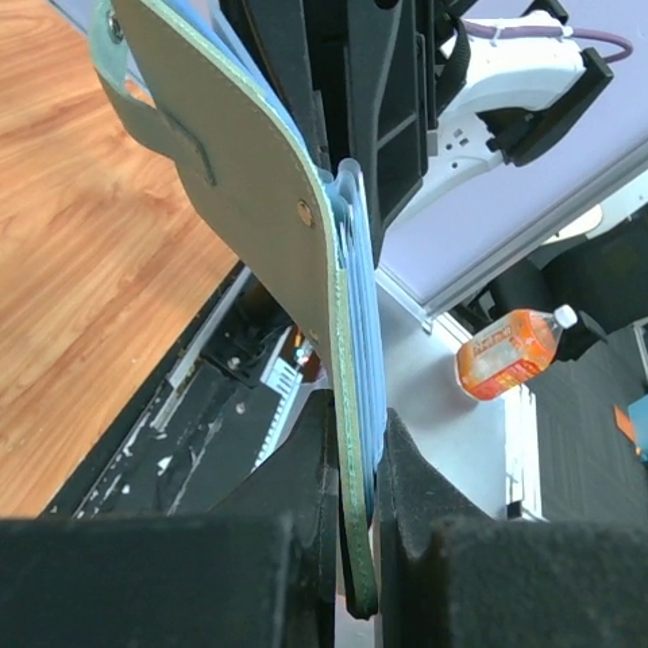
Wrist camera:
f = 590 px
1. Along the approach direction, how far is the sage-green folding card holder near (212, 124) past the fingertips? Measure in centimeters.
I'd say 2.5 cm.
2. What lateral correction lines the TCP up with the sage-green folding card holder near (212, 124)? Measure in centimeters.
Close to 3.0 cm left.
